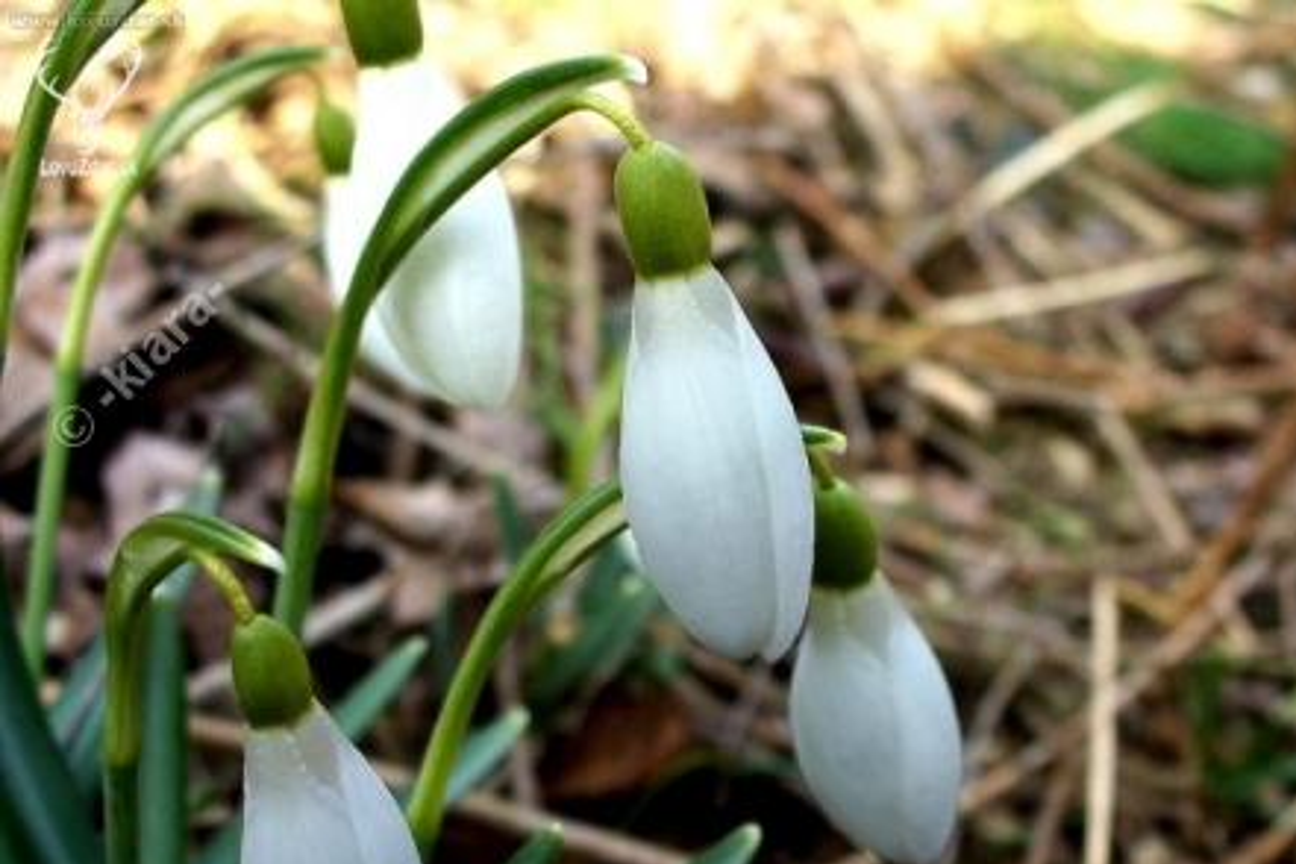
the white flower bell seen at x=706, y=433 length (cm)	2.7
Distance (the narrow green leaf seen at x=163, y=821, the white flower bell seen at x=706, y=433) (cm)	5.8
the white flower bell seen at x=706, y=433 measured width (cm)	0.9
